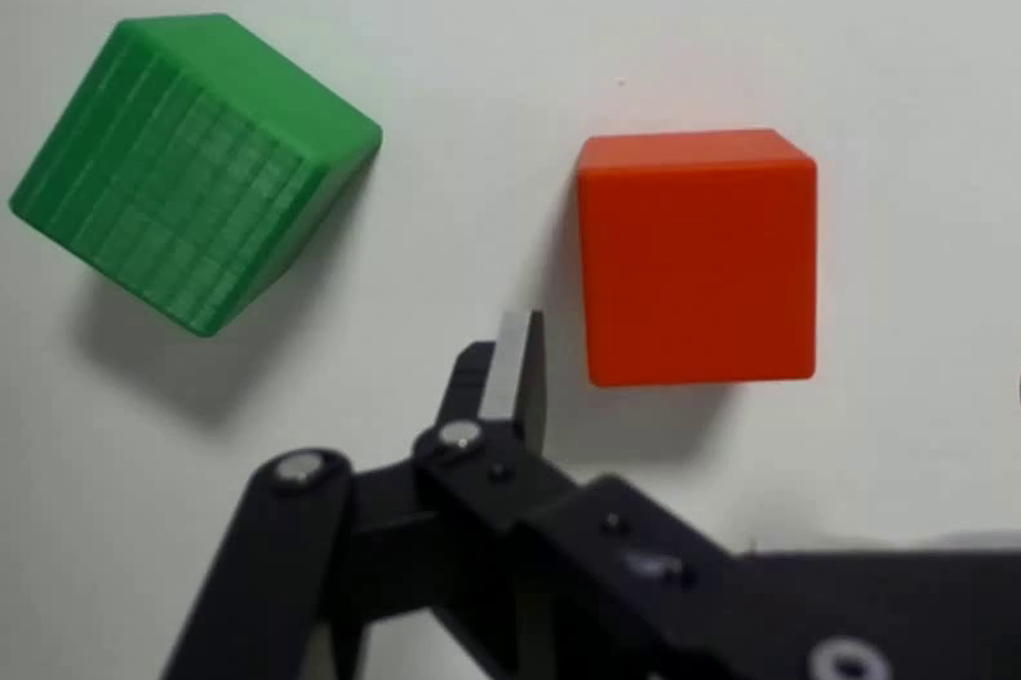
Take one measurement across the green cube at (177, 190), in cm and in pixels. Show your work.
Physical span: about 6.4 cm
Endpoints: (115, 282), (273, 49)
Apparent span = sqrt((273 - 115)^2 + (282 - 49)^2) = 282 px
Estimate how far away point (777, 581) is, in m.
0.084
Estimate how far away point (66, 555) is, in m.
0.257
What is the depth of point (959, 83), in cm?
22.4
